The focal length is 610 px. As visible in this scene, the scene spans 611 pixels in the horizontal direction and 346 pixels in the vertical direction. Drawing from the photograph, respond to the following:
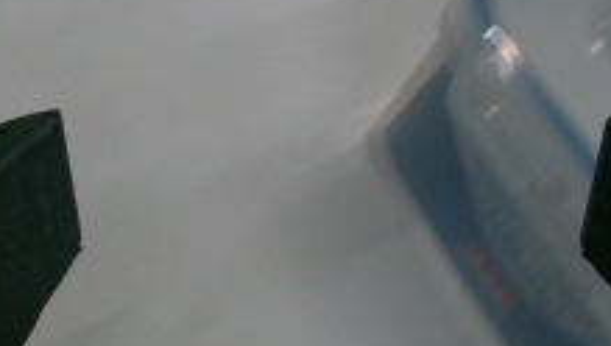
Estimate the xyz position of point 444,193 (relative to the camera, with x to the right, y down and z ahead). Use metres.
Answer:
(0.041, 0.006, 0.179)

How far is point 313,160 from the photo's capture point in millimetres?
184

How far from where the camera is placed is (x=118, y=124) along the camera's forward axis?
169mm

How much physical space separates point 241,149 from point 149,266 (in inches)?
1.72

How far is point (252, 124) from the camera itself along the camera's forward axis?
18.3 centimetres

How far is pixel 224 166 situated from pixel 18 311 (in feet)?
0.31

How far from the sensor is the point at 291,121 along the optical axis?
0.19m

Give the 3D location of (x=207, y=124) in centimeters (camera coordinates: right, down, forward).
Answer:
(-2.9, -1.4, 17.8)

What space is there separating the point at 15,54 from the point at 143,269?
0.07m

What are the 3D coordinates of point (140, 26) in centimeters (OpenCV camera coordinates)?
(-5.1, -4.5, 18.5)

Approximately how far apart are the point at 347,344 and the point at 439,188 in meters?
0.05

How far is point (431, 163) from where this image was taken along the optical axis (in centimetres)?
18.0

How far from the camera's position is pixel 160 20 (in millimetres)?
188

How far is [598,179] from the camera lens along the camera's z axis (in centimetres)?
9.8

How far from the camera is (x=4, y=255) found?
7.8cm

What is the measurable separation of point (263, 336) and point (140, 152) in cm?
6.0

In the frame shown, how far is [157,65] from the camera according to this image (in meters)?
0.18

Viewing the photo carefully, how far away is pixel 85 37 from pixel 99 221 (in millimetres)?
58
